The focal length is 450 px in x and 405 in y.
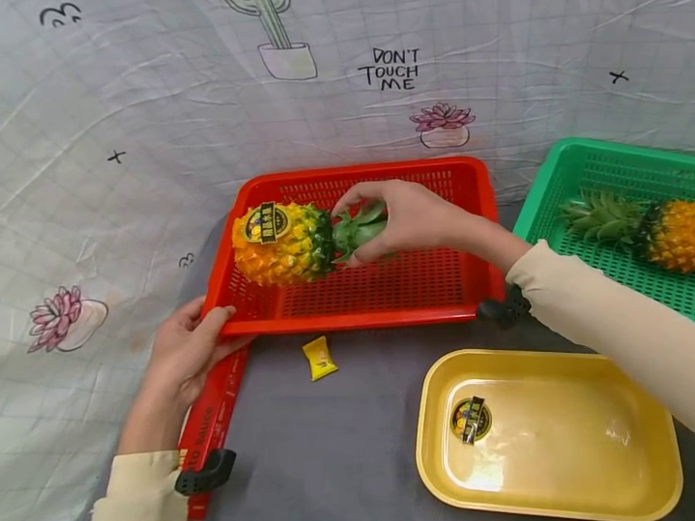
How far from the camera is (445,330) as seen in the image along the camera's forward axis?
1.868 feet

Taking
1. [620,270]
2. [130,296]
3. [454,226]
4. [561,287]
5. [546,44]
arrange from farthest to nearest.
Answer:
1. [130,296]
2. [620,270]
3. [546,44]
4. [454,226]
5. [561,287]

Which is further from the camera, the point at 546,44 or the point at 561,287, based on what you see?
the point at 546,44

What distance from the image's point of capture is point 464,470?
0.482 meters

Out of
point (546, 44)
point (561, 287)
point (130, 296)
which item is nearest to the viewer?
point (561, 287)

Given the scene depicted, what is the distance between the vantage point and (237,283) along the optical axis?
62.4cm

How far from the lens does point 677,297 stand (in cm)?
51.5

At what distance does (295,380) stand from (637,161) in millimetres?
558

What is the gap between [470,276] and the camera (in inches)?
23.99

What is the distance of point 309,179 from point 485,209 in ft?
0.878

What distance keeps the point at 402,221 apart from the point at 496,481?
0.320 meters

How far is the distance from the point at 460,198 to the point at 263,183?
11.09 inches

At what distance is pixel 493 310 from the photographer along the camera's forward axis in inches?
15.66

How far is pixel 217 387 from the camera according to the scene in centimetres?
58.9

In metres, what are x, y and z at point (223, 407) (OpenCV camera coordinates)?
(-0.142, 0.192, 0.586)

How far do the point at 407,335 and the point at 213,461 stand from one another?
251 mm

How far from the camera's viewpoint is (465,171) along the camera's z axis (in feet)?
1.954

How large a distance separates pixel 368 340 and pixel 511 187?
33.4cm

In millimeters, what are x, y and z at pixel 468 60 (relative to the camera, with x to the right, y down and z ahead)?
(137, -255, 496)

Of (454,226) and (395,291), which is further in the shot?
(395,291)

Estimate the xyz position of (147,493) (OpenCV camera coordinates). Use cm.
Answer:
(-16.8, 22.2, 44.5)

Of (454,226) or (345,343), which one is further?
(345,343)

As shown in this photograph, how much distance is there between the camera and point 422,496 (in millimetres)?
478
